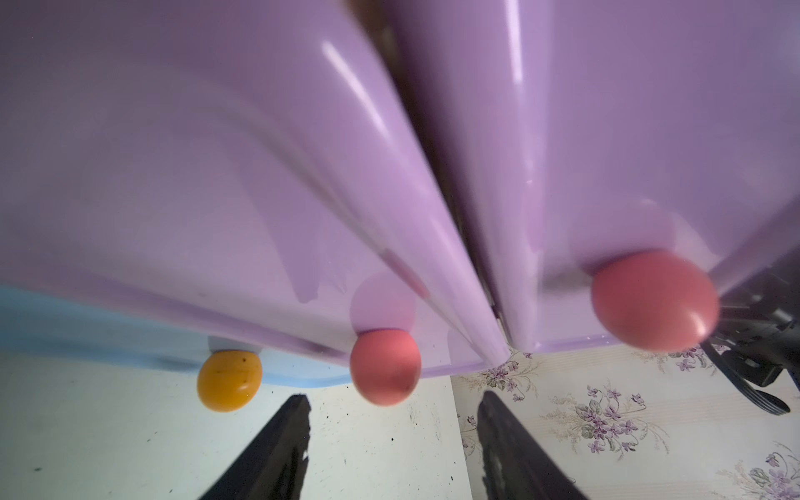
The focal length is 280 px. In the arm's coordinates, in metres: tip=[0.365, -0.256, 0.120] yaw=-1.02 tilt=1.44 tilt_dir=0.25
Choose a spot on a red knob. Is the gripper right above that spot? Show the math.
Red knob: at (654, 296)
Spot straight below the gripper: (168, 439)
Error right in the image ≈ -0.023 m, after correcting for the viewing angle (in raw pixels, the point is right of the landing spot)
Error up in the image ≈ 0.006 m
Image right, in the arm's axes = (cos(yaw), sin(yaw)) = (cos(-1.02), sin(-1.02)) = (0.523, -0.852)
Image up, in the arm's axes = (-sin(yaw), cos(yaw)) = (0.852, 0.523)
Move = error right × image right + error up × image up = -0.023 × (0.523, -0.852) + 0.006 × (0.852, 0.523) = (-0.007, 0.023) m
Goal = tip + move = (0.365, -0.256) + (-0.007, 0.023) = (0.358, -0.233) m
Length of the move = √((-0.007)² + 0.023²) = 0.024 m
Lined up (within 0.02 m)? 0.024 ≥ 0.02, so no
